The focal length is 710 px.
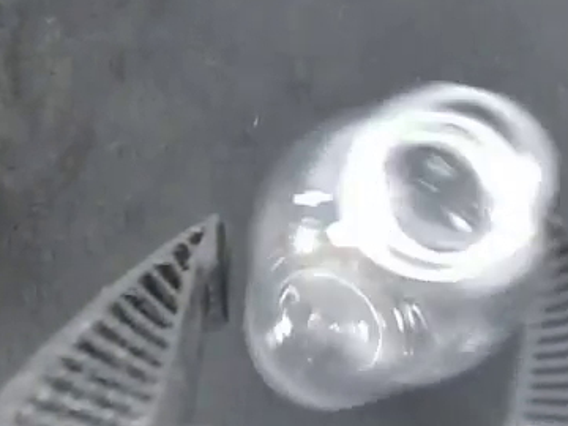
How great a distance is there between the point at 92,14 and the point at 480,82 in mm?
110

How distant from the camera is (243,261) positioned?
0.601 ft

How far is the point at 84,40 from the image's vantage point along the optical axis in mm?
192

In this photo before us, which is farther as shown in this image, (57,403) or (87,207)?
(87,207)

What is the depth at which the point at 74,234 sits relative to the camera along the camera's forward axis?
0.181m

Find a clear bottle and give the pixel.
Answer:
[396,235]

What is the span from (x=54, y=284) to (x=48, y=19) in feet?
0.234

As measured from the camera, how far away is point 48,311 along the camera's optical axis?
0.578ft

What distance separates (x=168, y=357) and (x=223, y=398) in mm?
76

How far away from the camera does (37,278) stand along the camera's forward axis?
17.8 cm

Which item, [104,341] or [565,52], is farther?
[565,52]

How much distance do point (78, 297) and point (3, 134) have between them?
0.046m

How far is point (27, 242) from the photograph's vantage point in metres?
0.179

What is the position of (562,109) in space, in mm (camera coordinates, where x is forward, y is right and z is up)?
(201, 80, 29)

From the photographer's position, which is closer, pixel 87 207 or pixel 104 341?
pixel 104 341

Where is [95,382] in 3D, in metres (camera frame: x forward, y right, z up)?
(0.099, -0.025, -0.022)

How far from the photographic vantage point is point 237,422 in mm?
175

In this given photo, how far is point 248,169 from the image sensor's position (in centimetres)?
18.9
